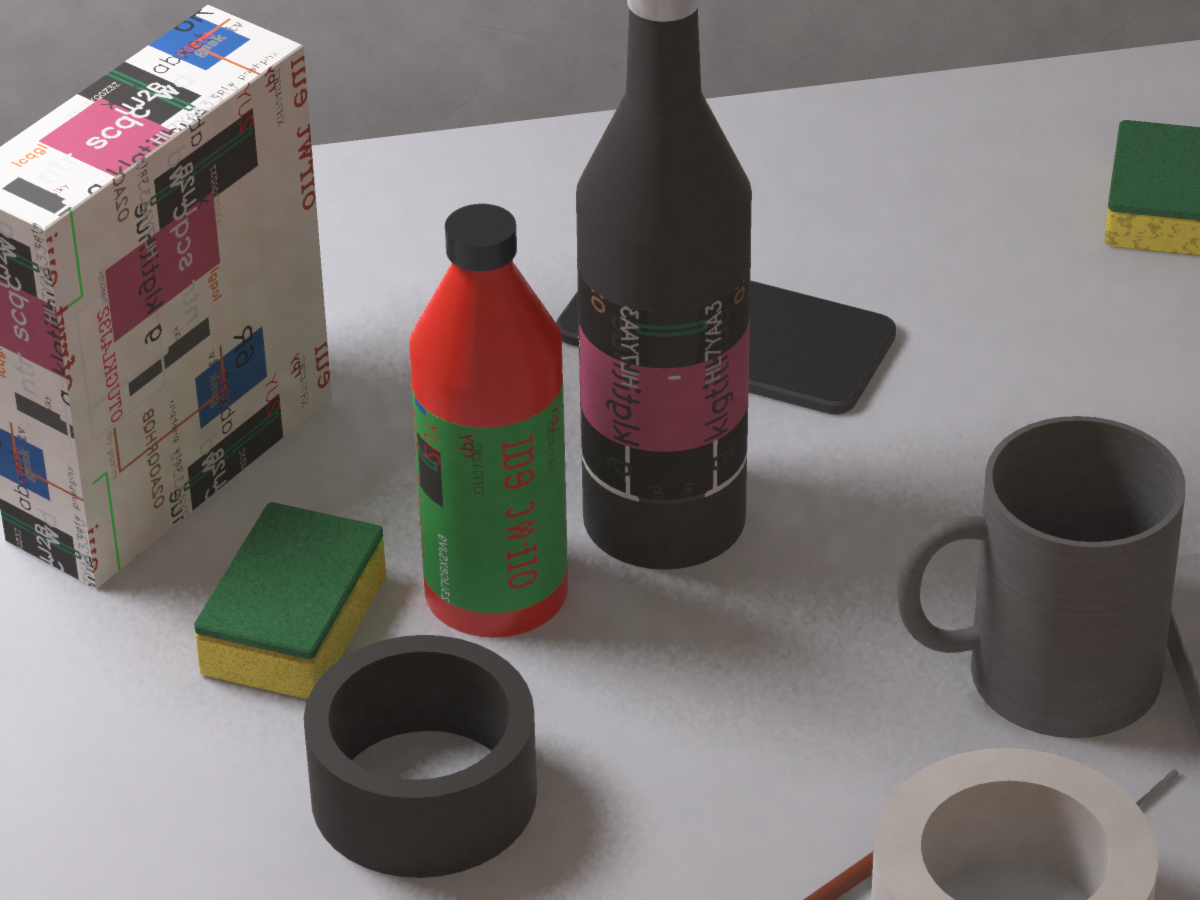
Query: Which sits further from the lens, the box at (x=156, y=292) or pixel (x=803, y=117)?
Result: Pixel (x=803, y=117) sits farther back.
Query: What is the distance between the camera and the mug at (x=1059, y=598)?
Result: It's about 1.50 m away.
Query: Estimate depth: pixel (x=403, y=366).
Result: It's roughly 1.75 m from the lens.
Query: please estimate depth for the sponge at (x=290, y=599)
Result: It's roughly 1.58 m from the lens.
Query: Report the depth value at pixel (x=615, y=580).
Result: Pixel (x=615, y=580) sits about 1.63 m away.
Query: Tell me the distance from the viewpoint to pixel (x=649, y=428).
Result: Looks like 1.58 m.
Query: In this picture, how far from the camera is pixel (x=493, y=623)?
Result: 1.60 m or so.
